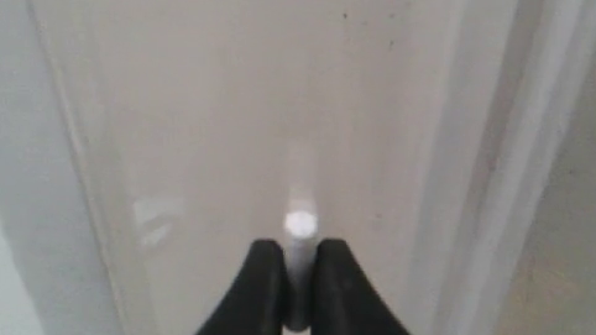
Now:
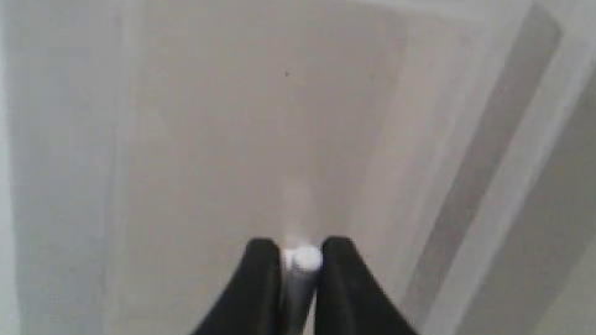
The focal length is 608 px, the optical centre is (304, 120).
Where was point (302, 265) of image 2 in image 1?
moved
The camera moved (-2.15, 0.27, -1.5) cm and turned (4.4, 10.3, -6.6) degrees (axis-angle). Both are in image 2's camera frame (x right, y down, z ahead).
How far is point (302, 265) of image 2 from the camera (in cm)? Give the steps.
Match in image 1: it moved, so can't triangulate
Depth ≈ 10.1 cm
